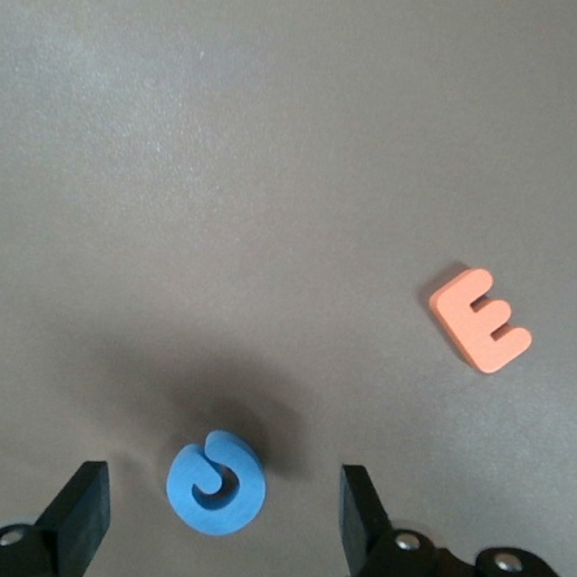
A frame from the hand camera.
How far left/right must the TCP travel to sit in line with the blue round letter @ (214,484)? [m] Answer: 0.003 meters to the left.
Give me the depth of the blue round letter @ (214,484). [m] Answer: 0.164 meters.
